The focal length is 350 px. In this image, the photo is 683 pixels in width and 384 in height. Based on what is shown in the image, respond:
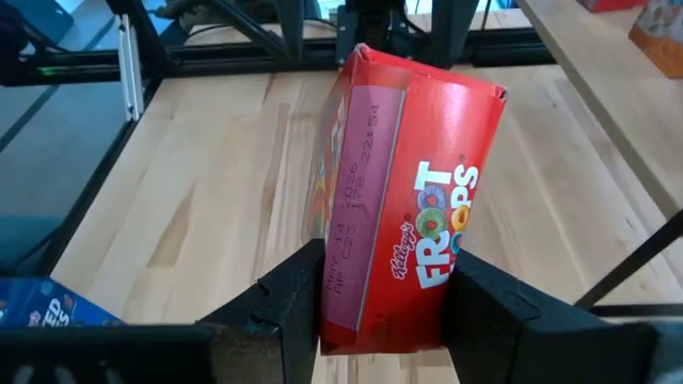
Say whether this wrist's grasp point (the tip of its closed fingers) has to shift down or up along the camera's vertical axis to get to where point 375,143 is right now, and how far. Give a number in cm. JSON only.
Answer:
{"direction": "up", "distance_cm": 2.9}

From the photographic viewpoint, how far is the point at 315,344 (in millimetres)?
88

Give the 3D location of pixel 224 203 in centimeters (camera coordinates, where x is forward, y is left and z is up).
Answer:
(41.3, 14.8, -1.3)

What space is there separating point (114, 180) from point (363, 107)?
0.48 metres

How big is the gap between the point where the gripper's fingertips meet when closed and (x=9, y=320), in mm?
243

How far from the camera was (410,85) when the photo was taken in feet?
0.24

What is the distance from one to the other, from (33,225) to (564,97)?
720 millimetres

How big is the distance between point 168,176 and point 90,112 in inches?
8.97

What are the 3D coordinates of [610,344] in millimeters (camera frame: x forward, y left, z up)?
(40, -31, -18)

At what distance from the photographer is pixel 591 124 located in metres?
0.47

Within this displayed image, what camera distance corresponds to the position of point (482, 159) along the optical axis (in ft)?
0.27

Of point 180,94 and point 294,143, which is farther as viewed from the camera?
point 180,94

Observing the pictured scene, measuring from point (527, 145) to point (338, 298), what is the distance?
0.44 metres

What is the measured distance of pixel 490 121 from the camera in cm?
8.2

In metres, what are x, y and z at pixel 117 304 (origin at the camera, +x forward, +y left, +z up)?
(0.339, 0.228, -0.111)

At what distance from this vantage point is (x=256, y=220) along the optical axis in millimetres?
395

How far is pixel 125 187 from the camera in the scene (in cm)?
43.7

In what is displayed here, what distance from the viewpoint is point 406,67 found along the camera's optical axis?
2.95 inches

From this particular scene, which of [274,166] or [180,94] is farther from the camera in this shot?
[180,94]

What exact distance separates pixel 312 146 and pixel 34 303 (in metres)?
0.32

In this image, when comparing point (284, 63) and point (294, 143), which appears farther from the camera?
point (284, 63)

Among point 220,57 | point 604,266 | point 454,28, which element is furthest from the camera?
point 220,57

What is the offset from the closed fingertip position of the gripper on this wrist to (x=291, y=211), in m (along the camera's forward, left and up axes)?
(0.291, 0.076, -0.004)

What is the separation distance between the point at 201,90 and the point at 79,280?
1.090ft

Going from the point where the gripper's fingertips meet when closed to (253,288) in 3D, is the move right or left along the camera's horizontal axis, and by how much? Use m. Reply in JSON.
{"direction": "left", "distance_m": 0.030}

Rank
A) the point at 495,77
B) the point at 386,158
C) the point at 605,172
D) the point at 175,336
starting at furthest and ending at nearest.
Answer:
the point at 495,77 → the point at 605,172 → the point at 386,158 → the point at 175,336

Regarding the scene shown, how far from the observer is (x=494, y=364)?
0.07 meters
